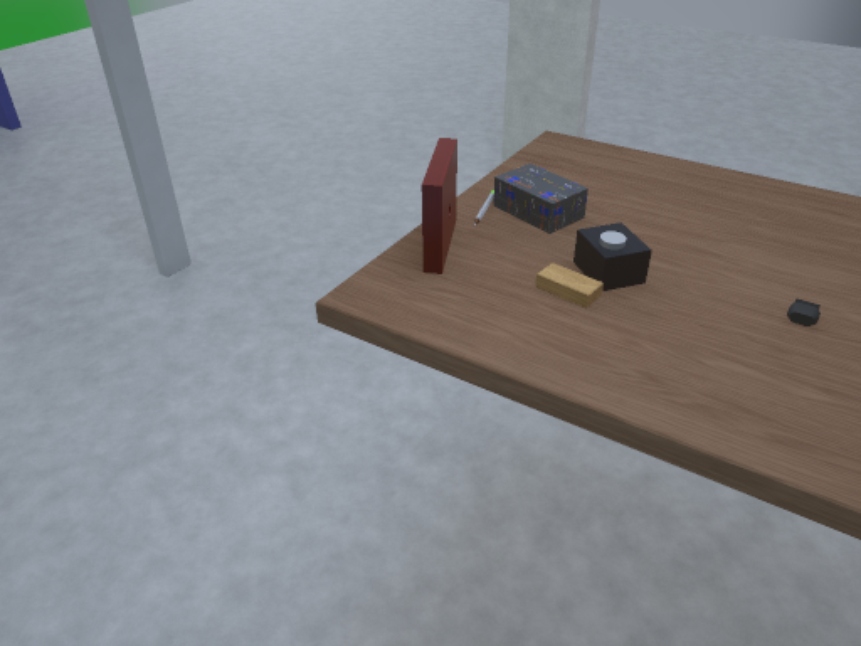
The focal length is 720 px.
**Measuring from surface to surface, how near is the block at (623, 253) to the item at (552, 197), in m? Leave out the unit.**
0.067

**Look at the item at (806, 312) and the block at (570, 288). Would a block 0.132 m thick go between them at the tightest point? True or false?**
True

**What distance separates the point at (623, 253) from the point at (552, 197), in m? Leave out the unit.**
0.144

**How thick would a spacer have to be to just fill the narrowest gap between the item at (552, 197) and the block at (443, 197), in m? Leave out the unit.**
0.063

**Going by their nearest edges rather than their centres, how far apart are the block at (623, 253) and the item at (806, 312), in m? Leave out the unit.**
0.144

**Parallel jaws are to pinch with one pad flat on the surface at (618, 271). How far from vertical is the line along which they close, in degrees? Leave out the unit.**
90

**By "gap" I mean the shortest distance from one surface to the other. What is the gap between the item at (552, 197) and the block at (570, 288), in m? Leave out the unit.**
0.095

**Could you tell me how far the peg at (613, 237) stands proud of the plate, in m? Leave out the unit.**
0.007

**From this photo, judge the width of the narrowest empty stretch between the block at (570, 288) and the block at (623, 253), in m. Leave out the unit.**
0.007

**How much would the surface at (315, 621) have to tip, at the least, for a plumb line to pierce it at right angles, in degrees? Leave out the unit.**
0

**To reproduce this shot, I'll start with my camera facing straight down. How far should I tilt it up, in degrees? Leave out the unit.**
54

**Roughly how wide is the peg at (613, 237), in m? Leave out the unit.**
0.028

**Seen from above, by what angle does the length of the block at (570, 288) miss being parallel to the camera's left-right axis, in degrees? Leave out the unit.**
41

